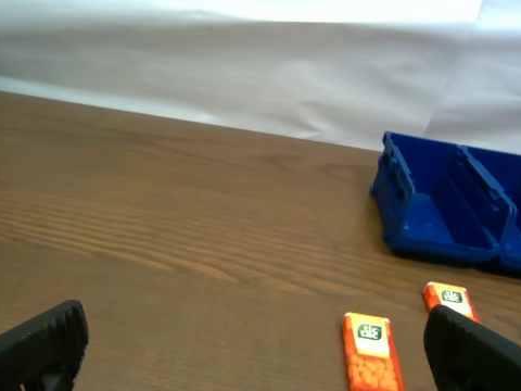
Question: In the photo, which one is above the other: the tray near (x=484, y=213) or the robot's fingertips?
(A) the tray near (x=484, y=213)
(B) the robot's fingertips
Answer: A

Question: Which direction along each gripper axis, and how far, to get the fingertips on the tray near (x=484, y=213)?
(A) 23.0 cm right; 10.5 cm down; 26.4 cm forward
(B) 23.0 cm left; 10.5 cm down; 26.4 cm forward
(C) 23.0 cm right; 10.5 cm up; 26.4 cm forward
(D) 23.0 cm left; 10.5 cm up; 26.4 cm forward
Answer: A

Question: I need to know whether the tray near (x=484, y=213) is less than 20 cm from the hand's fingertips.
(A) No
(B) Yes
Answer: A

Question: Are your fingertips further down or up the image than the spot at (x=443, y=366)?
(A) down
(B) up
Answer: B

